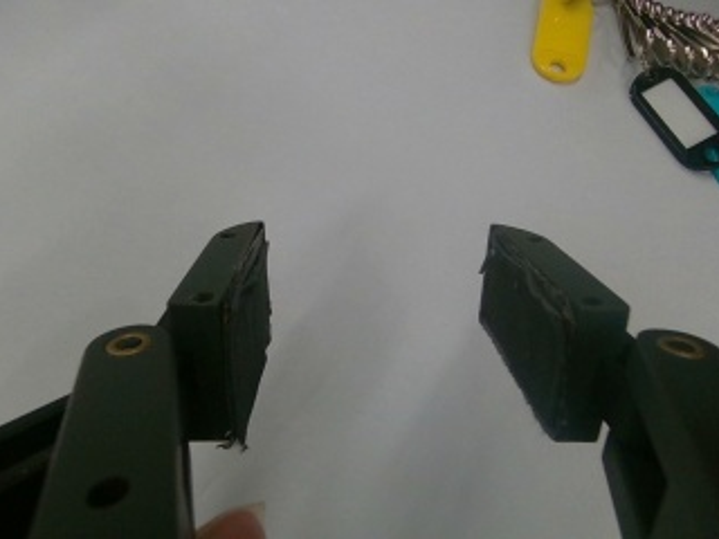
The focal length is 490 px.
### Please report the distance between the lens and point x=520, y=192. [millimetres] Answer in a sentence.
Seen from the camera, point x=520, y=192 lies at a depth of 175 millimetres.

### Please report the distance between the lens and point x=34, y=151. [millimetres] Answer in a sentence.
Seen from the camera, point x=34, y=151 lies at a depth of 153 millimetres.

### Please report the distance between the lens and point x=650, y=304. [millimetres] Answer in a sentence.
Seen from the camera, point x=650, y=304 lies at a depth of 168 millimetres.

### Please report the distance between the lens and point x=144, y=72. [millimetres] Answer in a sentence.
Seen from the camera, point x=144, y=72 lies at a depth of 169 millimetres.

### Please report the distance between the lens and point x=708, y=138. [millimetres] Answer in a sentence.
Seen from the camera, point x=708, y=138 lies at a depth of 186 millimetres.

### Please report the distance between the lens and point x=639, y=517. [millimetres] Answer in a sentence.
Seen from the camera, point x=639, y=517 lies at a depth of 64 millimetres.

